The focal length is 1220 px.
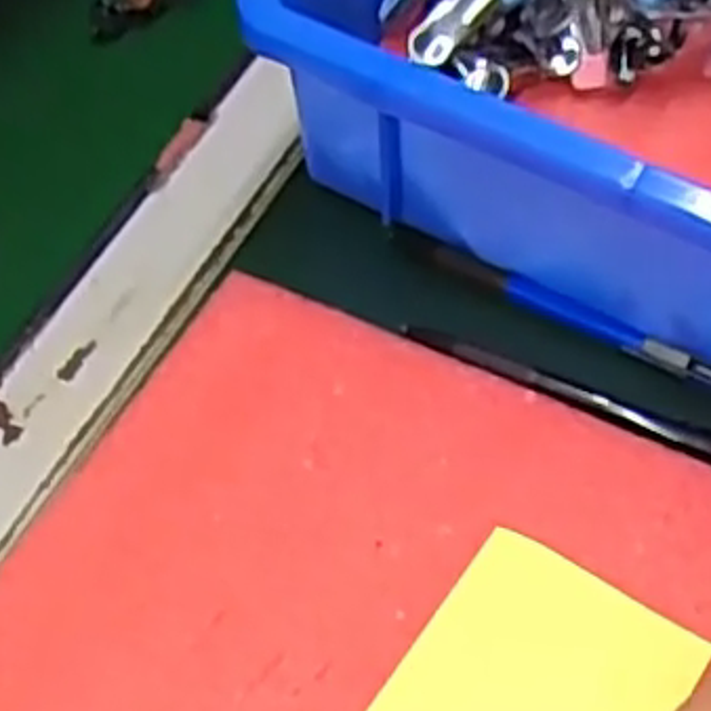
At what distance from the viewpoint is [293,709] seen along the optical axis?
33.7 cm

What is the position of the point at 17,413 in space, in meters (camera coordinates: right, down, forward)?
(-0.111, 0.020, 0.415)

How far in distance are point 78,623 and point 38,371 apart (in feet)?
0.332

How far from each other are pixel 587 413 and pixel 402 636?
10.1cm

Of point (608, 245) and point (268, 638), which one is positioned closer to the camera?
point (268, 638)

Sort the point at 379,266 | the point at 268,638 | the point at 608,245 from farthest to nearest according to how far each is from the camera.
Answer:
the point at 379,266, the point at 608,245, the point at 268,638

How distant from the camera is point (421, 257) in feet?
1.450

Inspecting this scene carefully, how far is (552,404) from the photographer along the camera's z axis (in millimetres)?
398

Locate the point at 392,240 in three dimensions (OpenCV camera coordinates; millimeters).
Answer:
(14, -40, 447)

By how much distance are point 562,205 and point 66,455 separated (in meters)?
0.177

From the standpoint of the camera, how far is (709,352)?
0.404 meters

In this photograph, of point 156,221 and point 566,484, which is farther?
point 156,221

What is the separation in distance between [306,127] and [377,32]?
0.045 meters

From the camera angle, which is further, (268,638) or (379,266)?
(379,266)

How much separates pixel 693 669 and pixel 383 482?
0.112 m

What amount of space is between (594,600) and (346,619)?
0.075m

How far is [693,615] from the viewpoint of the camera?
349 millimetres

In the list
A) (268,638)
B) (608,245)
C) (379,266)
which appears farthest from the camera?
(379,266)

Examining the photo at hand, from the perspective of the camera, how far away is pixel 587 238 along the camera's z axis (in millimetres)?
390

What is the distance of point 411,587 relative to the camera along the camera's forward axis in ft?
1.171

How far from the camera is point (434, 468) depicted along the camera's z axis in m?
0.386

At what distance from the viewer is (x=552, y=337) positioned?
1.378 feet

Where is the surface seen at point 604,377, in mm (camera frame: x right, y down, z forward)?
(84, 8, 407)
